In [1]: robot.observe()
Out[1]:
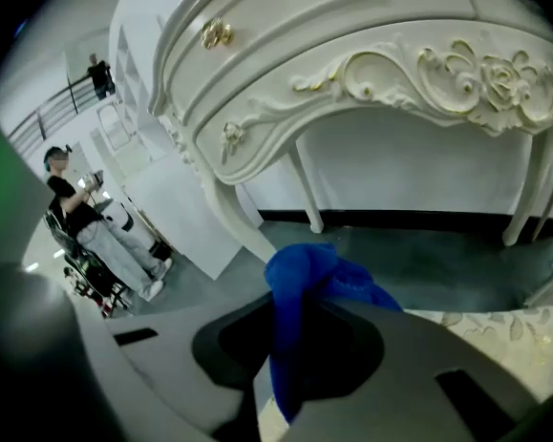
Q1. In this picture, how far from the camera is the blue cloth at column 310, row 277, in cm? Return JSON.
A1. {"value_cm": 9.8}

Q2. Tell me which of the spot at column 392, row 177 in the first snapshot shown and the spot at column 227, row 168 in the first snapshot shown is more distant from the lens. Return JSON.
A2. {"value": "spot at column 392, row 177 in the first snapshot shown"}

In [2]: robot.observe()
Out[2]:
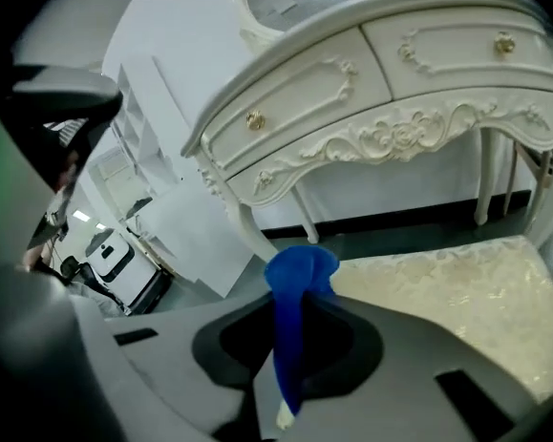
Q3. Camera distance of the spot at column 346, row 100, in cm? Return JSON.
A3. {"value_cm": 15.5}

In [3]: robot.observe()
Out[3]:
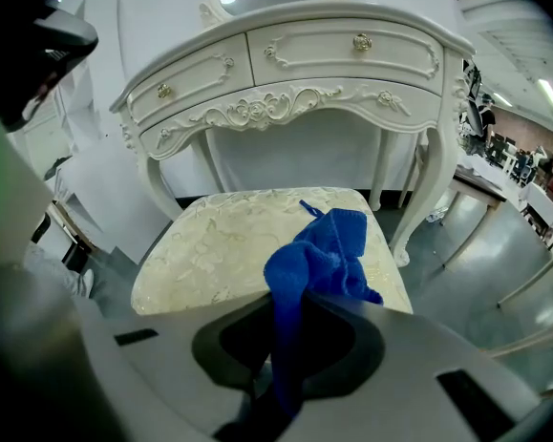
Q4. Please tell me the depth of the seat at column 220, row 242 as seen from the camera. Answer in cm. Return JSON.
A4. {"value_cm": 17.3}

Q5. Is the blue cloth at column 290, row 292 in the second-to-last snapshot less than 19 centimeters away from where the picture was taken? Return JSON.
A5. {"value": true}

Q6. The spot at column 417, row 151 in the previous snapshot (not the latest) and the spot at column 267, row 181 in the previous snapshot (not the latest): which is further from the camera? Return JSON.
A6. {"value": "spot at column 267, row 181 in the previous snapshot (not the latest)"}

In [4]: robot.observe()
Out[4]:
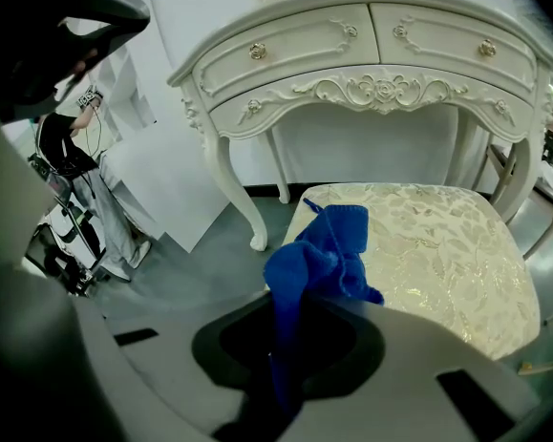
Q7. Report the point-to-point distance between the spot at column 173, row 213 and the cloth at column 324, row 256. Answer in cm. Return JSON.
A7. {"value_cm": 97.1}

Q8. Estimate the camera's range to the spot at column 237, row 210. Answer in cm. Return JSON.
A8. {"value_cm": 107.8}

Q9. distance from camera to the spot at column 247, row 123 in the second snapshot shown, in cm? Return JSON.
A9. {"value_cm": 21.1}

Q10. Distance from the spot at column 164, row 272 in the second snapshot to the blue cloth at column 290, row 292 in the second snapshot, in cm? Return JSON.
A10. {"value_cm": 233.8}

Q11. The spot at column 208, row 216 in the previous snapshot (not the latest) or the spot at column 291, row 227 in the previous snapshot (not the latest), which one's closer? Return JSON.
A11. {"value": "spot at column 291, row 227 in the previous snapshot (not the latest)"}

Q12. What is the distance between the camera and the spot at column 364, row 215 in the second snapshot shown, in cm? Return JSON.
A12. {"value_cm": 70.0}

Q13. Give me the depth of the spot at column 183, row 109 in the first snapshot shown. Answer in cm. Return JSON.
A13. {"value_cm": 15.7}

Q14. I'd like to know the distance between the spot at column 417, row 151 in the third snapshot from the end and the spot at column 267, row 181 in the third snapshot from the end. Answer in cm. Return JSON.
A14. {"value_cm": 26.8}

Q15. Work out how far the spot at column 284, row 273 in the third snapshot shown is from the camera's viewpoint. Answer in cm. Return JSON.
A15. {"value_cm": 9.4}

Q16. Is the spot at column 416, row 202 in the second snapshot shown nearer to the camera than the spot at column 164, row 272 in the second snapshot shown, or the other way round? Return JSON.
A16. {"value": "spot at column 416, row 202 in the second snapshot shown"}

